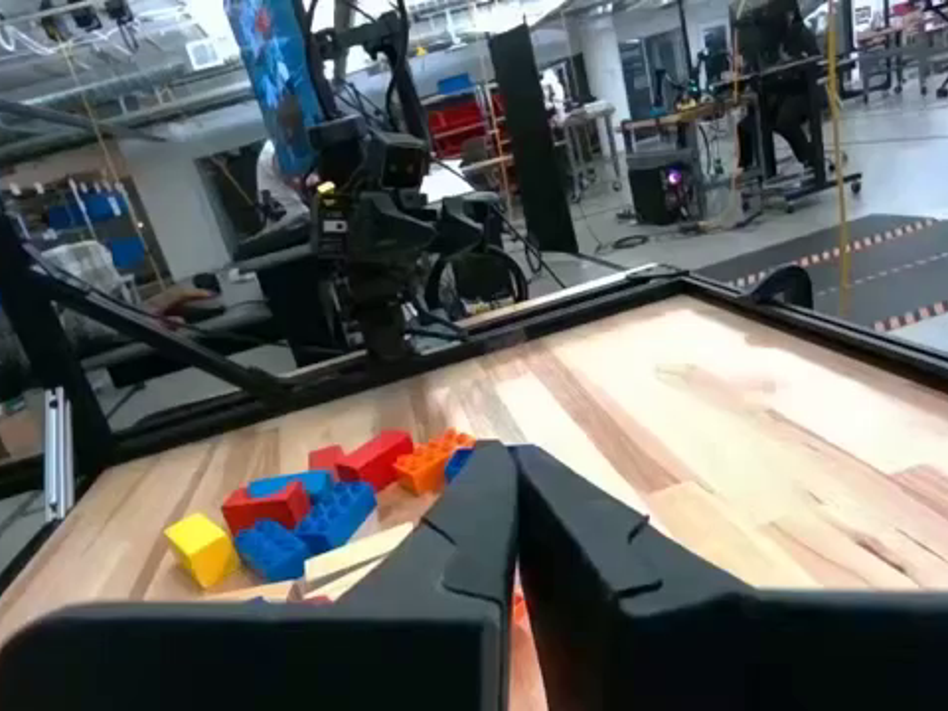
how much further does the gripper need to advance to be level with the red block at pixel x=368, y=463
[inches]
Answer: 13.9 in.
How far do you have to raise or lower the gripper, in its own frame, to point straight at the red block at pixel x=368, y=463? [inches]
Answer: 7.8 in down.
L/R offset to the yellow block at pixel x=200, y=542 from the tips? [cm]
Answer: 19.2 cm to the left.
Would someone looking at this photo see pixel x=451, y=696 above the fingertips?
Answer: No.
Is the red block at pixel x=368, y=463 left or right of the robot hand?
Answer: Left.
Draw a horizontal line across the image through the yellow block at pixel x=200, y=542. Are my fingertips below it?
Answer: No.
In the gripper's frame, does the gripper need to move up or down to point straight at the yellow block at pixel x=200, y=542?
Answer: Down.
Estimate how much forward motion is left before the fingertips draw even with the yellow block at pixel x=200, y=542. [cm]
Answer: 28.5 cm.
